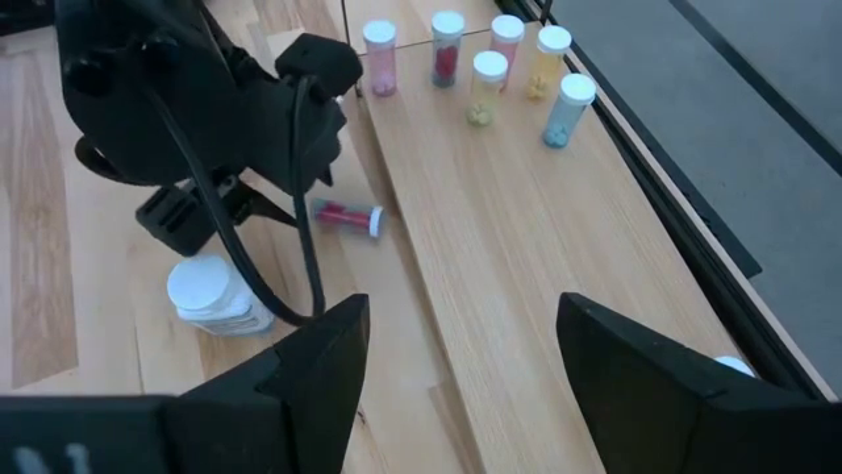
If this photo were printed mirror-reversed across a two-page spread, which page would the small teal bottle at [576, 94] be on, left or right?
Left.

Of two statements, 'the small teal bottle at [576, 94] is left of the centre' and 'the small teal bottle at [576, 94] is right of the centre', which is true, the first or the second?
The second.

